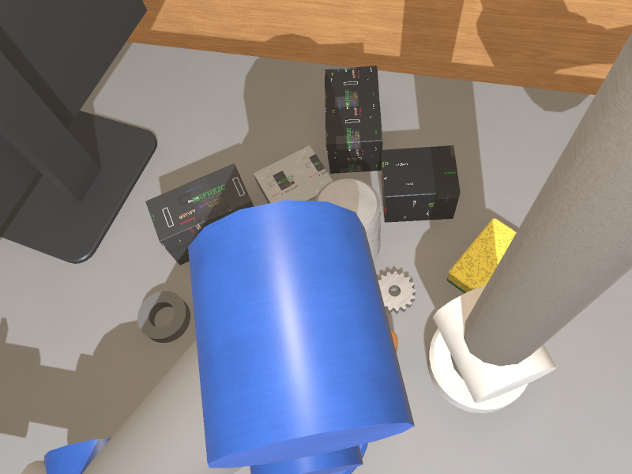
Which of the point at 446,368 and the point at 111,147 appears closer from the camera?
the point at 446,368

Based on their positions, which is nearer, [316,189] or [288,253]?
[288,253]

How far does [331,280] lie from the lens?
0.26 m

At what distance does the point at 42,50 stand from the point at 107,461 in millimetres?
497

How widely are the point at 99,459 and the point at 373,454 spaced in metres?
0.30

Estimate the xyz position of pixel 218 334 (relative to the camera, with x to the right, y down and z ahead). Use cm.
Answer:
(-4.5, 4.5, 25.2)

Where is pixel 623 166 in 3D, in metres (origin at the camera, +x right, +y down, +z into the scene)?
(0.121, -0.028, 0.216)

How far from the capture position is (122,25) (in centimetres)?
76.8

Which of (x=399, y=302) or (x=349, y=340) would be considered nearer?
(x=349, y=340)

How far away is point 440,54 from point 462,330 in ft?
2.05

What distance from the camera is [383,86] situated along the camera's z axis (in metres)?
0.80

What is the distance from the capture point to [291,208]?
267mm

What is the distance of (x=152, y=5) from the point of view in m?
1.03

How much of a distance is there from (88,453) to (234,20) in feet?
2.65

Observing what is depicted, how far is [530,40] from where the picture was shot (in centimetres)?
89.9

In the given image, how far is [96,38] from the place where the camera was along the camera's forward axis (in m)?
0.73

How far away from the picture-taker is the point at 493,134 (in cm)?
74.9

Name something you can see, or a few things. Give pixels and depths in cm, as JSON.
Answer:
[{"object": "box", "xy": [196, 208], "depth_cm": 65.8}, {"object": "gear", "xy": [403, 289], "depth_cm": 65.6}]
